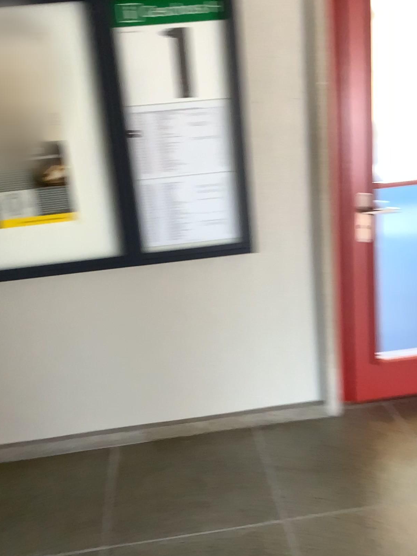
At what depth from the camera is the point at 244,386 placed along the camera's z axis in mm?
2712

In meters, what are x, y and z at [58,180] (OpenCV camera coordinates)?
(-0.64, -0.41, 2.33)

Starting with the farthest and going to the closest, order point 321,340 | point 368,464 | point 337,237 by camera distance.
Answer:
point 321,340
point 337,237
point 368,464

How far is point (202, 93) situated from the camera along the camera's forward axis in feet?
7.49

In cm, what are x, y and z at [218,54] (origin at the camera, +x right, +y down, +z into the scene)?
(4, -92, 222)

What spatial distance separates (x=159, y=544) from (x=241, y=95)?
1.79 meters

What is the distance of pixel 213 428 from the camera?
2701 millimetres

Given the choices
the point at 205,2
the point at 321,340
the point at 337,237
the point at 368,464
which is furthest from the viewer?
the point at 321,340

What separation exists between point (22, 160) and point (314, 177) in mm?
1259

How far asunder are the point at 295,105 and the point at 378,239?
0.75 meters

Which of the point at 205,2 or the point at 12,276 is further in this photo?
the point at 12,276

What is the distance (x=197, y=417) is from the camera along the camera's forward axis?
2726 mm

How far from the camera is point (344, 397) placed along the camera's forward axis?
9.13ft

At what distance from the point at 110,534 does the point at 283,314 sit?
1.18 meters

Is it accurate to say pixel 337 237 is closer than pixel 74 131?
No

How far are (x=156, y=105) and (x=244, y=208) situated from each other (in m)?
0.58

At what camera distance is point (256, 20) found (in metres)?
2.21

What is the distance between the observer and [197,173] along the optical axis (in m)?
2.38

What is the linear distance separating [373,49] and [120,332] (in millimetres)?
1671

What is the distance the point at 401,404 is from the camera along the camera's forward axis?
2.78m

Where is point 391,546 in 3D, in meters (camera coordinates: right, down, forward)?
(0.64, 0.93, 1.94)

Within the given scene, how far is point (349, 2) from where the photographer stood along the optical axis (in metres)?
2.23

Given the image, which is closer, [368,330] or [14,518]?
[14,518]
